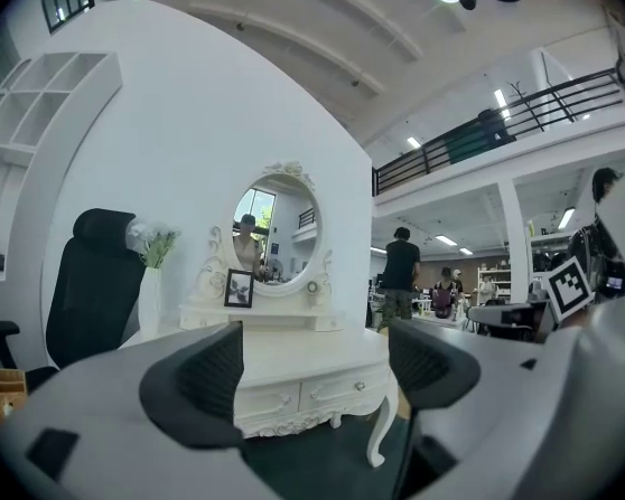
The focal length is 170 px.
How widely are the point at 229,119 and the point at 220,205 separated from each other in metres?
0.537

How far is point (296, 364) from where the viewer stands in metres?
0.460

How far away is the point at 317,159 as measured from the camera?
40.11 inches

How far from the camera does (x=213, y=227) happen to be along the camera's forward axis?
681 mm

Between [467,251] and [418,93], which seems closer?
[418,93]

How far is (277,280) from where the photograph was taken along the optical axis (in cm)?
86.2

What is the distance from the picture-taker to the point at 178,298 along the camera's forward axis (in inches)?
24.33

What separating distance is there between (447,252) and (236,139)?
21.669 feet

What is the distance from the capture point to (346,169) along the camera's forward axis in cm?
114.8

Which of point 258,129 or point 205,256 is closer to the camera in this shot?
point 205,256

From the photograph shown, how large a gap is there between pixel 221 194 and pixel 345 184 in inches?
31.54

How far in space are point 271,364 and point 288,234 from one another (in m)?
0.653

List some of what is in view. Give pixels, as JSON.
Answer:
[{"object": "drawers", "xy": [305, 397]}]

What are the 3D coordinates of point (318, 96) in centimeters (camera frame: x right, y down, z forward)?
(13.2, -446.4, 382.6)

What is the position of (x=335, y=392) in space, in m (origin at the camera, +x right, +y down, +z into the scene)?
(0.067, 0.450, 0.448)

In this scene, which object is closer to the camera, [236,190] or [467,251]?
[236,190]

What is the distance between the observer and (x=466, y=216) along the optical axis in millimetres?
2864

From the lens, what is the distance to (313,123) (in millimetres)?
1043
